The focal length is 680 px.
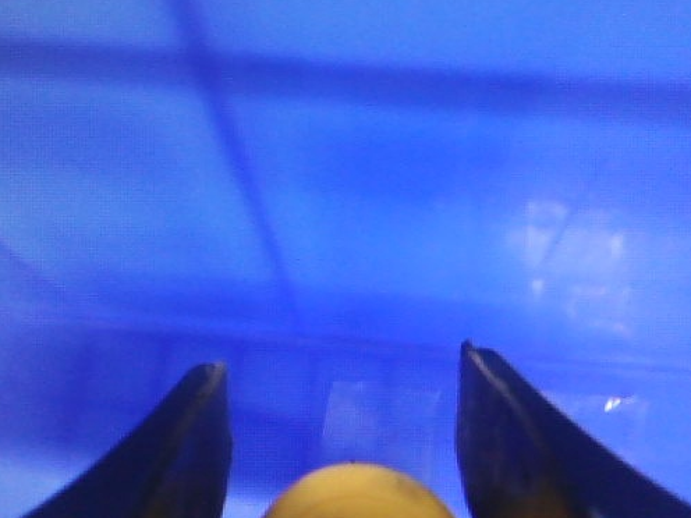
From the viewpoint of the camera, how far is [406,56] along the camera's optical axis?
7.3cm

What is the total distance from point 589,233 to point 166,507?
7.5 cm

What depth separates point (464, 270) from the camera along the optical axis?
0.419 feet

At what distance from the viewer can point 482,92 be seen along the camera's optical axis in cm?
7.7

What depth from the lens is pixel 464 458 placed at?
13.0cm

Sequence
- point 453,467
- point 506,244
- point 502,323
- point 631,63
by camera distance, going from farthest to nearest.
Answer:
point 453,467, point 502,323, point 506,244, point 631,63

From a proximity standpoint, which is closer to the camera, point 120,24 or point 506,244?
point 120,24

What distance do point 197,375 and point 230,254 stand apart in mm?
26

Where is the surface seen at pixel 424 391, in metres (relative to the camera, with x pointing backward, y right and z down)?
(-0.183, 0.021, 0.035)

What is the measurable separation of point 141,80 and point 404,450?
0.126m

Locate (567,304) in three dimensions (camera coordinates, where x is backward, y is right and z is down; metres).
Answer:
(-0.139, 0.045, 0.009)

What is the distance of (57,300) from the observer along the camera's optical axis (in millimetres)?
174

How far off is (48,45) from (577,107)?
61mm

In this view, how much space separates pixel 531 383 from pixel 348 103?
50 millimetres

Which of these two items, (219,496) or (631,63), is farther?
(219,496)

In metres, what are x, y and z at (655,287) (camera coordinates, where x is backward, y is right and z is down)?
(-0.126, 0.056, 0.005)

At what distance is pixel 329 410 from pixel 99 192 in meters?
0.094

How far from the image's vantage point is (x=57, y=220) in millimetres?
125

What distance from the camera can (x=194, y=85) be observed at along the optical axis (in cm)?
8.2

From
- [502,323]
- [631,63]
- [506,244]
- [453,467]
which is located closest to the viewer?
[631,63]

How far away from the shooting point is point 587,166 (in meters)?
0.090

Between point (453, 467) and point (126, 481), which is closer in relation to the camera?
point (126, 481)

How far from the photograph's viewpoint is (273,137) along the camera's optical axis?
9.1cm
